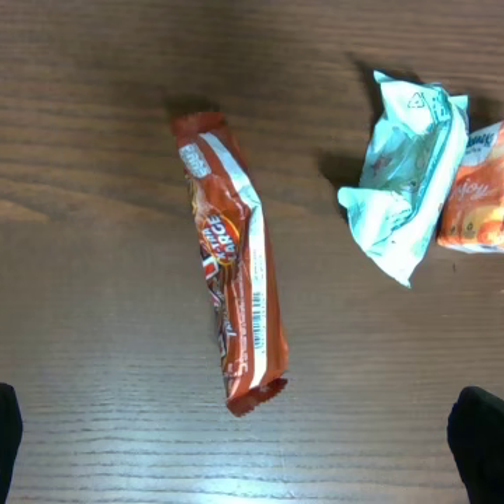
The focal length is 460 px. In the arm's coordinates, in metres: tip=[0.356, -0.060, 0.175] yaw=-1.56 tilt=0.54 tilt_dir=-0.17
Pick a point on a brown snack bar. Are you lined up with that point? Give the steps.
Brown snack bar: at (233, 235)
Going straight down, the gripper lands at: (198, 329)
Error right in the image ~ 0.018 m
Error up in the image ~ 0.055 m
Image right, in the arm's axes = (cos(yaw), sin(yaw)) = (cos(-1.56), sin(-1.56)) = (0.011, -1.000)
Image up, in the arm's axes = (-sin(yaw), cos(yaw)) = (1.000, 0.011)
Move = error right * image right + error up * image up = 0.018 * (0.011, -1.000) + 0.055 * (1.000, 0.011) = (0.055, -0.017) m
New position = tip + move = (0.356, -0.060) + (0.055, -0.017) = (0.411, -0.077) m
Distance to move = sqrt(0.055**2 + (-0.017)**2) = 0.058 m
Lined up (within 0.02 m)? 0.058 >= 0.02, so no
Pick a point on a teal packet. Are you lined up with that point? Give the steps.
Teal packet: at (419, 137)
Going straight down, the gripper lands at: (198, 329)
Error right in the image ~ 0.121 m
Error up in the image ~ 0.111 m
Image right, in the arm's axes = (cos(yaw), sin(yaw)) = (cos(-1.56), sin(-1.56)) = (0.011, -1.000)
Image up, in the arm's axes = (-sin(yaw), cos(yaw)) = (1.000, 0.011)
Move = error right * image right + error up * image up = 0.121 * (0.011, -1.000) + 0.111 * (1.000, 0.011) = (0.112, -0.120) m
New position = tip + move = (0.356, -0.060) + (0.112, -0.120) = (0.468, -0.180) m
Distance to move = sqrt(0.112**2 + (-0.120)**2) = 0.164 m
Lined up (within 0.02 m)? 0.164 >= 0.02, so no
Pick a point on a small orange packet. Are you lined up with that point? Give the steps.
Small orange packet: at (487, 221)
Going straight down, the gripper lands at: (198, 329)
Error right in the image ~ 0.156 m
Error up in the image ~ 0.063 m
Image right, in the arm's axes = (cos(yaw), sin(yaw)) = (cos(-1.56), sin(-1.56)) = (0.011, -1.000)
Image up, in the arm's axes = (-sin(yaw), cos(yaw)) = (1.000, 0.011)
Move = error right * image right + error up * image up = 0.156 * (0.011, -1.000) + 0.063 * (1.000, 0.011) = (0.065, -0.155) m
New position = tip + move = (0.356, -0.060) + (0.065, -0.155) = (0.421, -0.215) m
Distance to move = sqrt(0.065**2 + (-0.155)**2) = 0.168 m
Lined up (within 0.02 m)? 0.168 >= 0.02, so no
